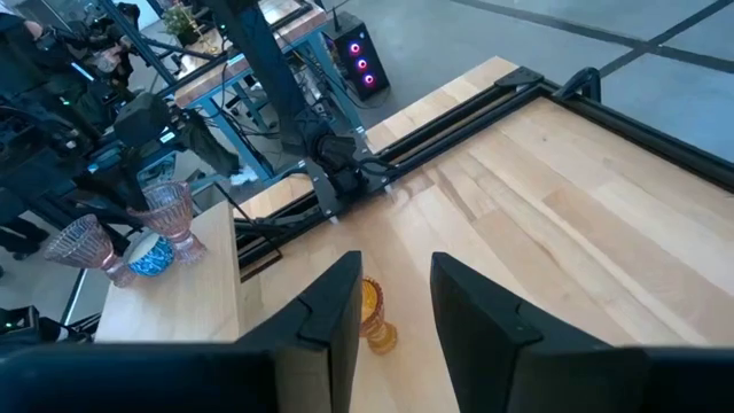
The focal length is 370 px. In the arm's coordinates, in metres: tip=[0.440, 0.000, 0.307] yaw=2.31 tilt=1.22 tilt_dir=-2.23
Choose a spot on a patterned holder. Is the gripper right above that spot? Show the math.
Patterned holder: pixel (383, 334)
Where the gripper would land: below the image
Error right in the image: about -0.123 m
Error up in the image: about 0.149 m
Image right, in the arm's axes = (cos(yaw), sin(yaw)) = (cos(2.31), sin(2.31)) = (-0.674, 0.739)
Image up, in the arm's axes = (-sin(yaw), cos(yaw)) = (-0.739, -0.674)
Move = error right * image right + error up * image up = -0.123 * (-0.674, 0.739) + 0.149 * (-0.739, -0.674) = (-0.027, -0.191) m
Goal = tip + move = (0.440, 0.000) + (-0.027, -0.191) = (0.413, -0.191) m
Distance to move = sqrt((-0.027)^2 + (-0.191)^2) = 0.193 m
Lined up (within 0.02 m)? 0.193 >= 0.02, so no
